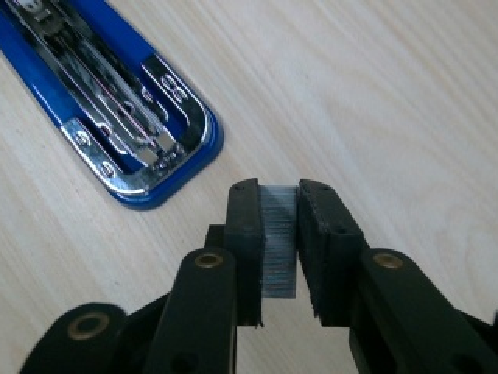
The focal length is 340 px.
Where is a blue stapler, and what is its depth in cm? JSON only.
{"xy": [133, 119], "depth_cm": 14.6}
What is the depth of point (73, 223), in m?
0.15
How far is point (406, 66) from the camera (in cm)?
16.5
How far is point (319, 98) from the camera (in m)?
0.16
